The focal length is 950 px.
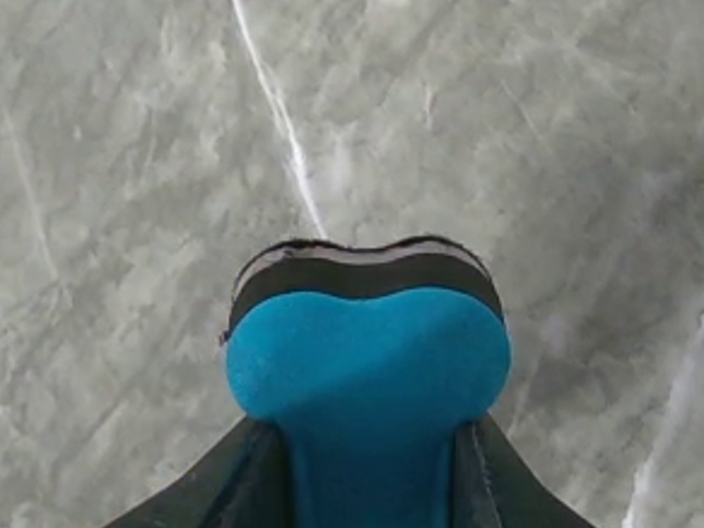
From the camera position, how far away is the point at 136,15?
0.759ft

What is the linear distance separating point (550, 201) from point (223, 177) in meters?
0.078

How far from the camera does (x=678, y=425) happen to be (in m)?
0.184

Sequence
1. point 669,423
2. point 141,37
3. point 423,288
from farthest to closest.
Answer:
point 141,37
point 669,423
point 423,288

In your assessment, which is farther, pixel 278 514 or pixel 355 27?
pixel 355 27

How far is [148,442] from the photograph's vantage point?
0.241 meters

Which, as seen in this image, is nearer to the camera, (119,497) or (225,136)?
(225,136)

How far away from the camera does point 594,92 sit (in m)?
0.186

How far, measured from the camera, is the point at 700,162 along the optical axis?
0.179 metres

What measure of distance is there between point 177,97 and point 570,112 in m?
0.094

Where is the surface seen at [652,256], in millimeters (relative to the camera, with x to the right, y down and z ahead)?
(59, -1, 184)

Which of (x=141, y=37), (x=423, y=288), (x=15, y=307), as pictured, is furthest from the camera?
(x=15, y=307)

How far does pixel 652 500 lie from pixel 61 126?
167mm

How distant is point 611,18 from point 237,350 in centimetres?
10.6

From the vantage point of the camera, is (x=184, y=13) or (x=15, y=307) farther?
(x=15, y=307)

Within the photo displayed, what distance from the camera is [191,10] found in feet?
0.736

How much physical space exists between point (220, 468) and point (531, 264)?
98 millimetres

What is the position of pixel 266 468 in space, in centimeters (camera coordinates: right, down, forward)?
(-1.1, 2.6, 12.0)

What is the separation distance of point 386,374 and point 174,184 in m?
0.122

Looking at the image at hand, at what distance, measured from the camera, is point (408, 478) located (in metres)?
0.130

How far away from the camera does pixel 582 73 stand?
0.187 m

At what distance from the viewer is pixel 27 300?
25.4cm

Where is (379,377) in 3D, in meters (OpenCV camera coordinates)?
(0.004, 0.015, 0.124)
